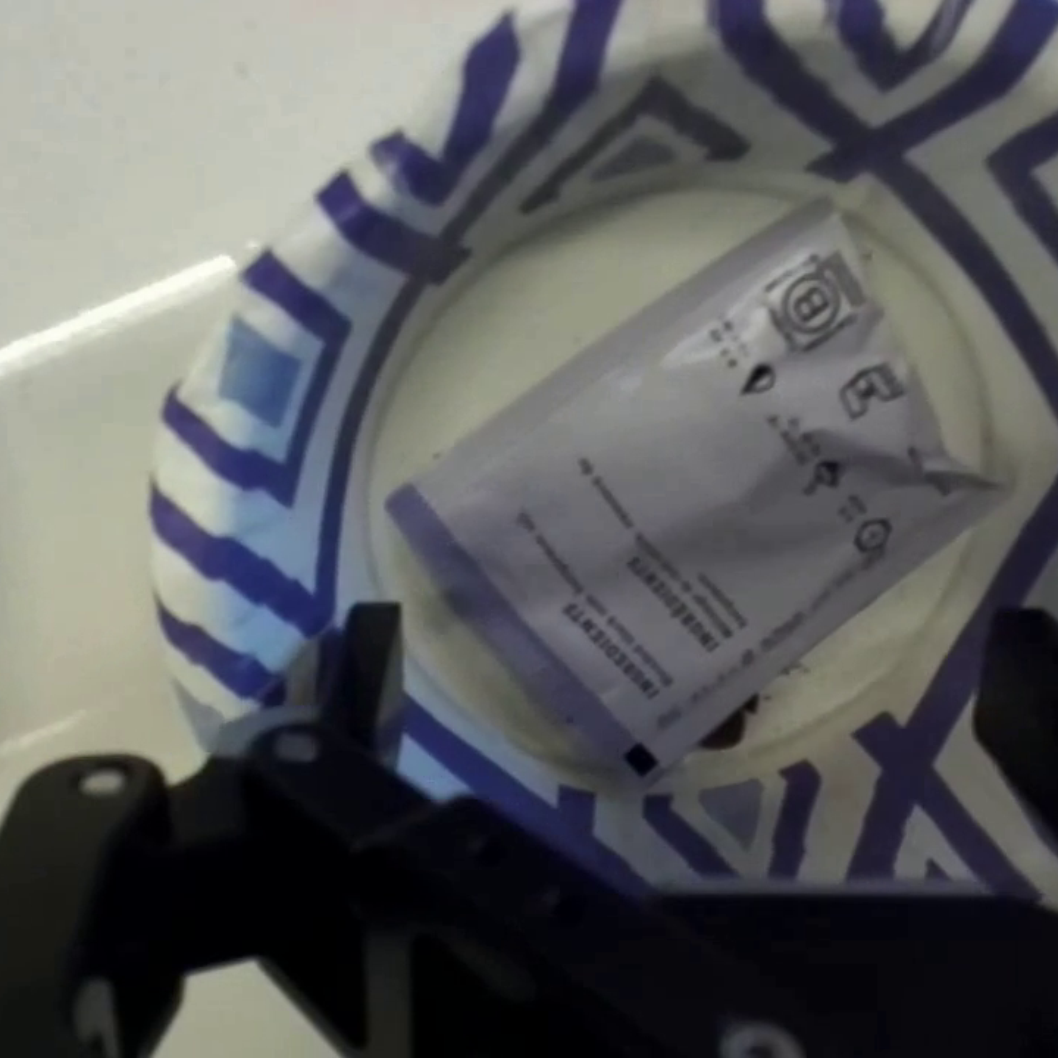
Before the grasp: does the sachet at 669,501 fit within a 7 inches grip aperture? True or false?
true
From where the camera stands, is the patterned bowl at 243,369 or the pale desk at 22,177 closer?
The patterned bowl is closest.
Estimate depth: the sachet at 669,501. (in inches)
Somewhere near 6.5 inches.
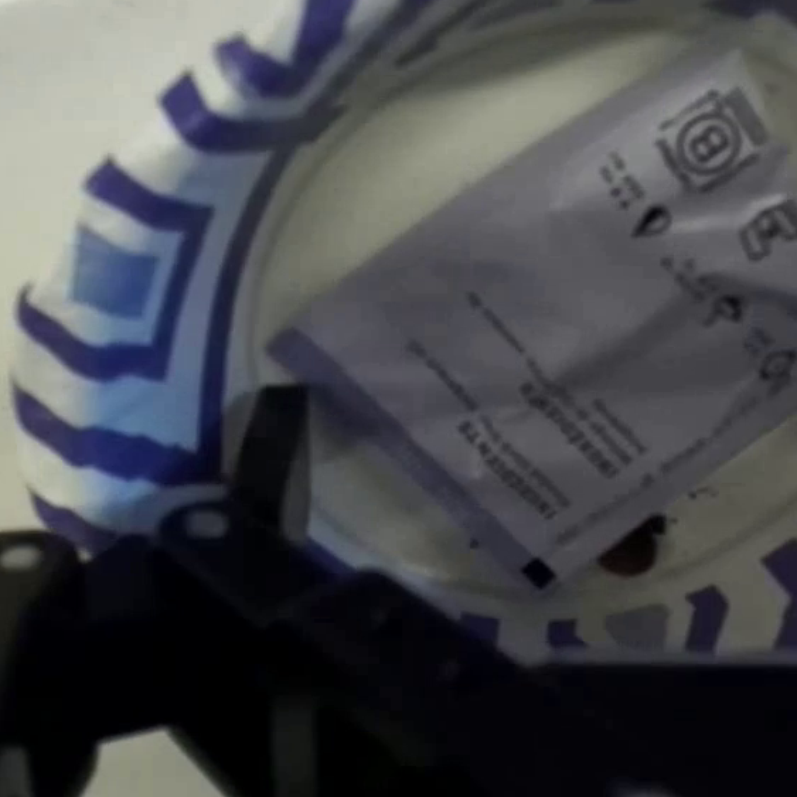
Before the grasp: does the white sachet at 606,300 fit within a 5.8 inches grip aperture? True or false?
true
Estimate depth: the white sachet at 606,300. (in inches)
Somewhere near 5.9 inches.
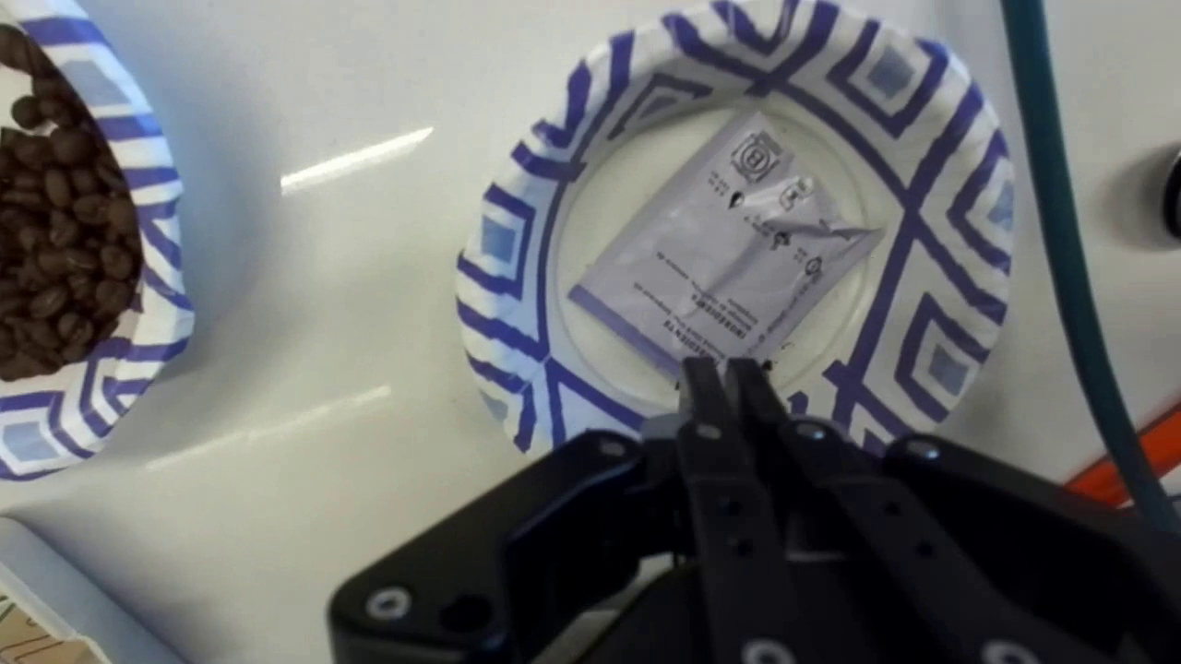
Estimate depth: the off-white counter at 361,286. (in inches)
Somewhere near 8.2 inches.
